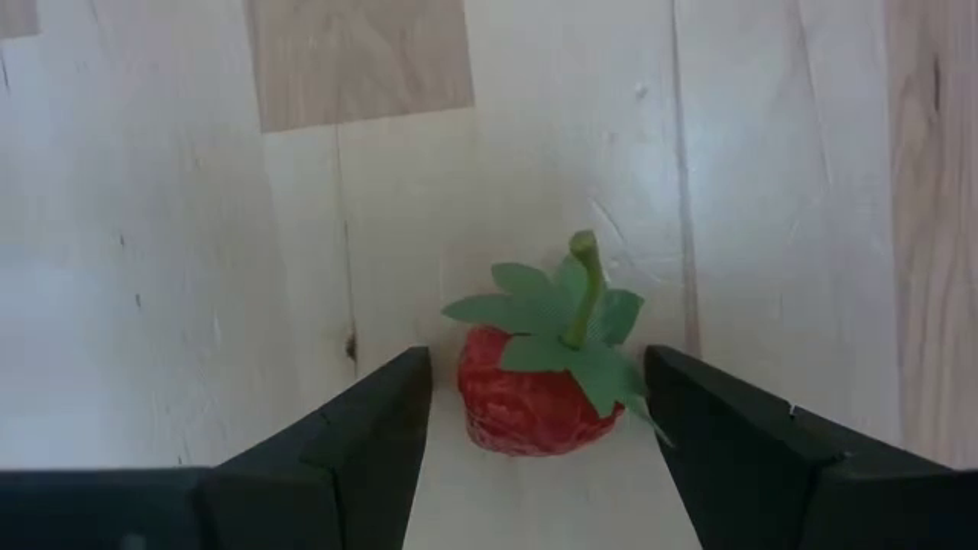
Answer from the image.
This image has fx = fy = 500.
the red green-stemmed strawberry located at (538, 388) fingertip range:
16 mm
